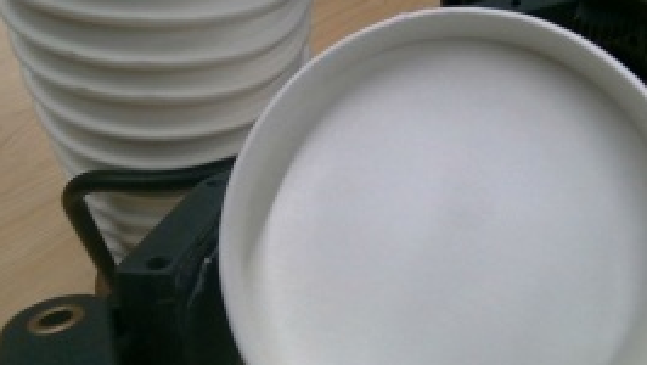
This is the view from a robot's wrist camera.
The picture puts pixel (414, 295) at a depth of seven centimetres.
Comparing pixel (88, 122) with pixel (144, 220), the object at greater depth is pixel (144, 220).
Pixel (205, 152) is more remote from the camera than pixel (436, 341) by ten centimetres.
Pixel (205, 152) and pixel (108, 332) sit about ten centimetres from each other.
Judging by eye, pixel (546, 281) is seven centimetres from the camera.
